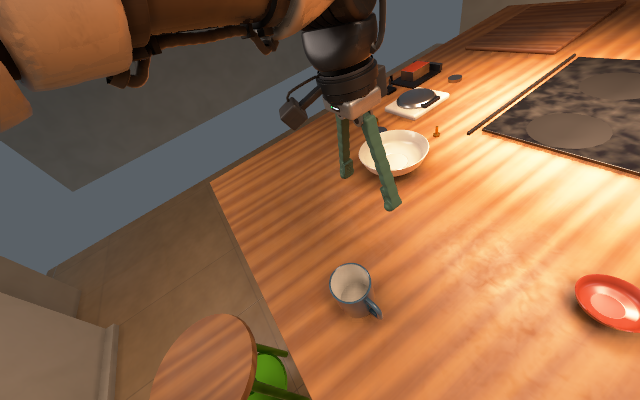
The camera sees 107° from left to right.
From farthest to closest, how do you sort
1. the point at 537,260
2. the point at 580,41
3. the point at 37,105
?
1. the point at 37,105
2. the point at 580,41
3. the point at 537,260

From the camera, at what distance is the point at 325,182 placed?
2.933 feet

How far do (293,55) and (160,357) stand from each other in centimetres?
513.6

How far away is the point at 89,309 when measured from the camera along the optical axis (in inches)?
81.88

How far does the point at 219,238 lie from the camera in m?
2.235

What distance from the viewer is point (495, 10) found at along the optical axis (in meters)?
2.781

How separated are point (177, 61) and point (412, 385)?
5.009m

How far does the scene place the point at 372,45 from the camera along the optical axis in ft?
0.755

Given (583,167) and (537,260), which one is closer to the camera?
(537,260)

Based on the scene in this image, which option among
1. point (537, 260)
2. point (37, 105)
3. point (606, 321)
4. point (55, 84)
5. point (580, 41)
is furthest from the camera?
point (37, 105)

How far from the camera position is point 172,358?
887 millimetres

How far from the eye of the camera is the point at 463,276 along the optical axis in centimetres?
53.8

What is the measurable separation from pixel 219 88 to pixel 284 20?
500.9cm

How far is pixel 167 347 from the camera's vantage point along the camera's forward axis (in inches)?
64.41

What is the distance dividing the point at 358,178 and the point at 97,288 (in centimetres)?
276.2

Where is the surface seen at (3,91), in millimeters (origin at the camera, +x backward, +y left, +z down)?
(-76, 101, -35)

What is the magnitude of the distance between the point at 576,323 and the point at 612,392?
0.098m

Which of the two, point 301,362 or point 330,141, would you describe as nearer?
point 301,362

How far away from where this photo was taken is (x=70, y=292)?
215.9cm

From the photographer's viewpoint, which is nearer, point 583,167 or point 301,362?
point 301,362

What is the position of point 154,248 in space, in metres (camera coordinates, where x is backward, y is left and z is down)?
(-2.401, 1.663, 0.487)

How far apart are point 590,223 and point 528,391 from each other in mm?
403

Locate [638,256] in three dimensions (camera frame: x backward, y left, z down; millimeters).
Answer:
(-473, -631, 112)
